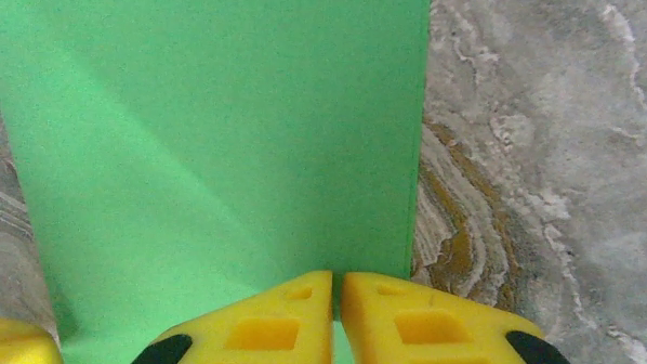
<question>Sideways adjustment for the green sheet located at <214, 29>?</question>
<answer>2.6 centimeters to the left</answer>
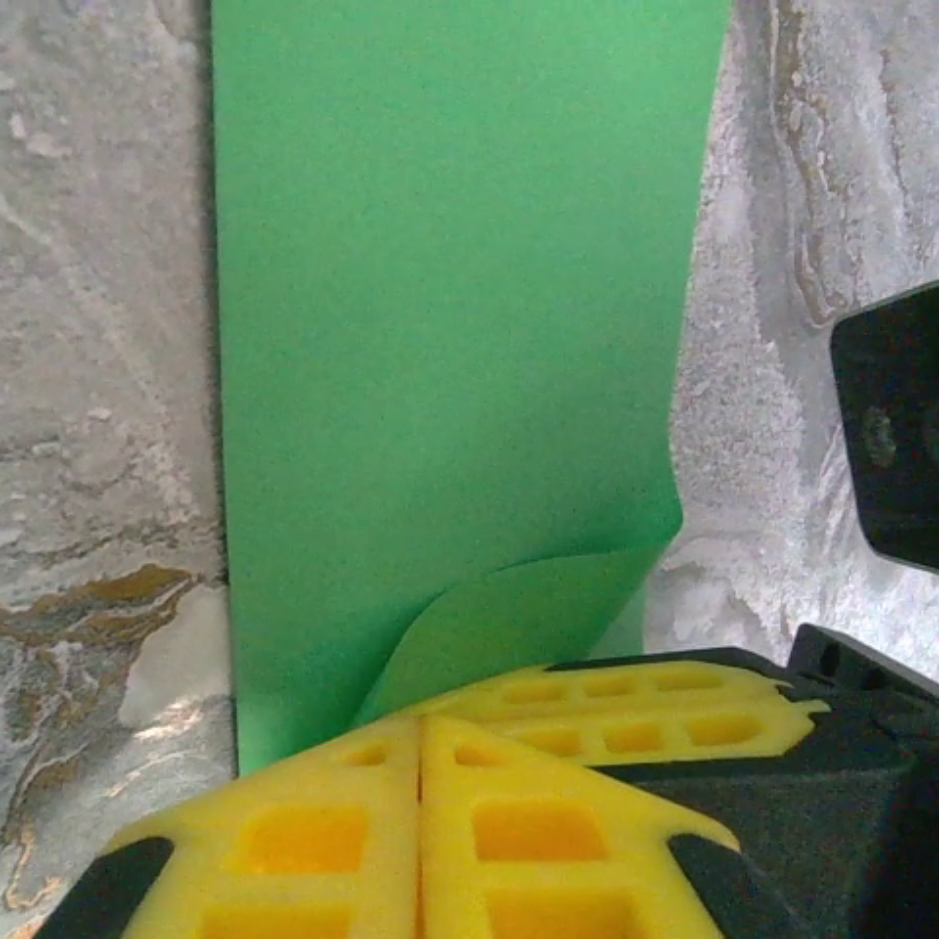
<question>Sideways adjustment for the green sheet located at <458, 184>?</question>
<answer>0.5 centimeters to the right</answer>
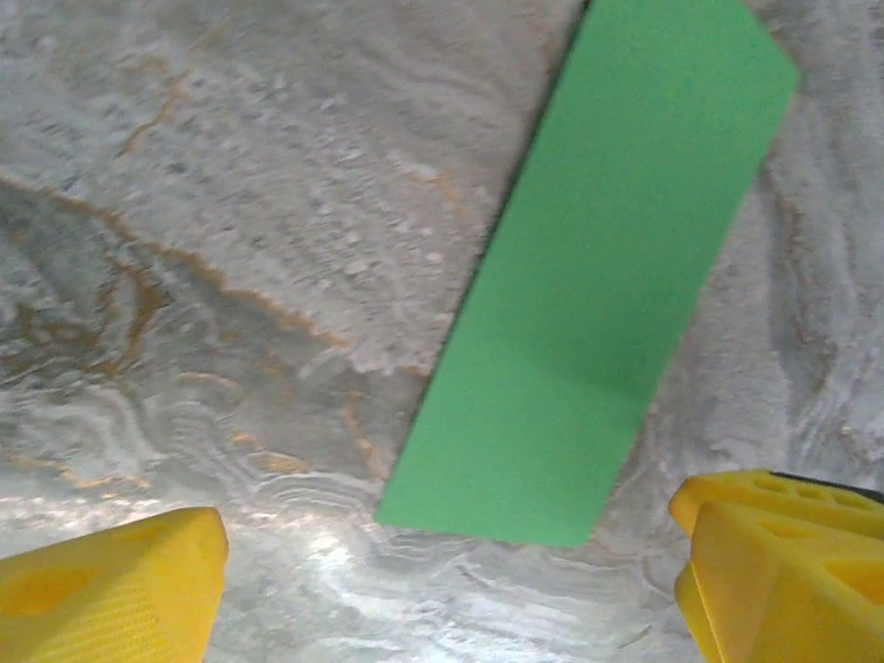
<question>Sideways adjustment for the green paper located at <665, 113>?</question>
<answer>6.9 centimeters to the right</answer>
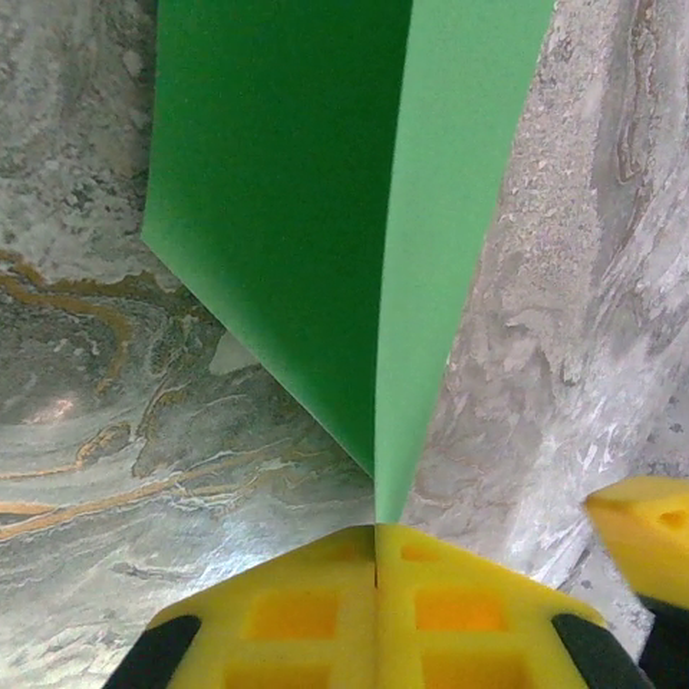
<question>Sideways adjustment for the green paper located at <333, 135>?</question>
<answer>0.5 centimeters to the left</answer>
